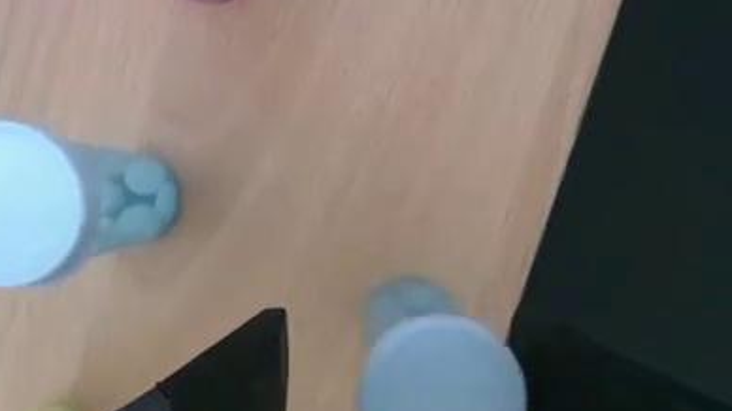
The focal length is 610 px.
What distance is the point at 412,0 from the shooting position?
0.151m

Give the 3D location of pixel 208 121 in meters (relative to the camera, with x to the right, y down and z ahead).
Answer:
(-0.038, -0.020, 0.148)

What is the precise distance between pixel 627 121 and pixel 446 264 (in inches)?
3.48

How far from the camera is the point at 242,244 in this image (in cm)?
14.8

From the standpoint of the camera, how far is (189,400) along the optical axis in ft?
0.232

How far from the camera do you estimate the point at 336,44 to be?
15.0 cm

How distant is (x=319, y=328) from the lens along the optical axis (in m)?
0.149

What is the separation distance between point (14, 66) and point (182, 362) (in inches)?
3.24

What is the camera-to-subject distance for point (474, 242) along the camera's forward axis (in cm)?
15.2

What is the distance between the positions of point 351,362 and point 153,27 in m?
0.095

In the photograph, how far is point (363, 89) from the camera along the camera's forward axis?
0.150 m

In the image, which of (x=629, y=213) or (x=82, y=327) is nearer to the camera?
(x=82, y=327)

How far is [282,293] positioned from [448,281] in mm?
41

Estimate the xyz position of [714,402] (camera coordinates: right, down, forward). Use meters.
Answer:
(0.040, 0.023, 0.070)

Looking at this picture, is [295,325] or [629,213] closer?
[295,325]

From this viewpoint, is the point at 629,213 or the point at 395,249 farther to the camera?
the point at 629,213

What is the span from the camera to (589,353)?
85 millimetres

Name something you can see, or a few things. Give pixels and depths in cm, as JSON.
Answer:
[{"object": "blue-teal bottle", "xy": [438, 389], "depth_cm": 8.4}]
